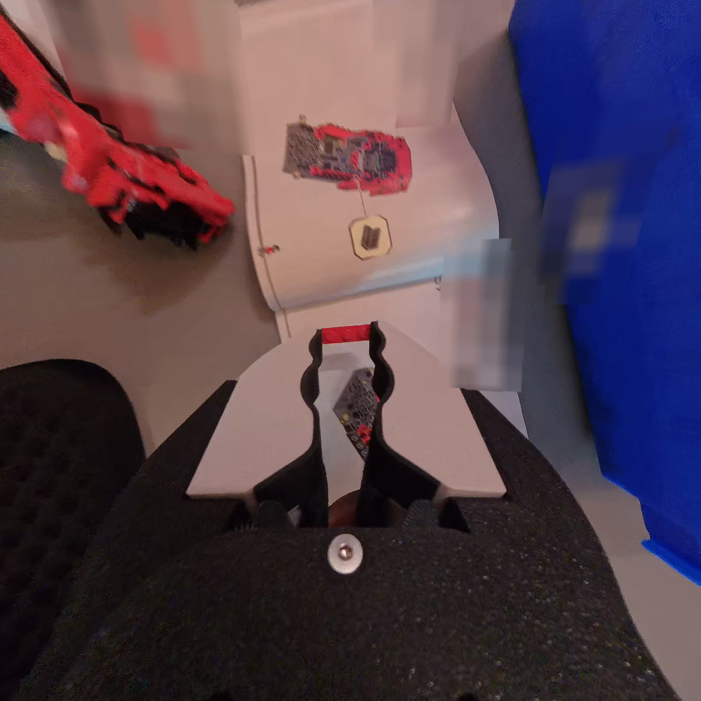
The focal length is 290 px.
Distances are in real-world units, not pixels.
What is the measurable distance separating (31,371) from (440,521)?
0.225 meters

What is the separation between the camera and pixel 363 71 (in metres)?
0.177

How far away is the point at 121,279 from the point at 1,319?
81 millimetres

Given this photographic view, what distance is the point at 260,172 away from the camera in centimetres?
16.9

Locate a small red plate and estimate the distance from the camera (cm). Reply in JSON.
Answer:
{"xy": [346, 335], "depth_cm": 14.3}

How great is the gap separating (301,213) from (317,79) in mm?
95

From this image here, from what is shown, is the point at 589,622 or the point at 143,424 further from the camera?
the point at 143,424

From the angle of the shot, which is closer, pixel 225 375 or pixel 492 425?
pixel 492 425

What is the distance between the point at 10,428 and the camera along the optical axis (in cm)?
16.2

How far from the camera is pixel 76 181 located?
4.55 inches

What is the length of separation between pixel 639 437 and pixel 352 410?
0.129 metres

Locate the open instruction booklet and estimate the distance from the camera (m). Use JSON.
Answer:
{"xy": [341, 246], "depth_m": 0.152}

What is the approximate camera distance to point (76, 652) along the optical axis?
0.043 metres

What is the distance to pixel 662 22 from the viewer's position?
0.289ft

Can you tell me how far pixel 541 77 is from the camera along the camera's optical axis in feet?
0.496

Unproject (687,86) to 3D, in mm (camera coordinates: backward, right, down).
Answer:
(-84, 97, -76)

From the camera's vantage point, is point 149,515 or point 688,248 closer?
point 149,515

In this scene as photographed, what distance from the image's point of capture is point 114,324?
0.593 ft

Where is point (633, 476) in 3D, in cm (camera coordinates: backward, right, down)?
(-13.0, 12.5, 5.6)
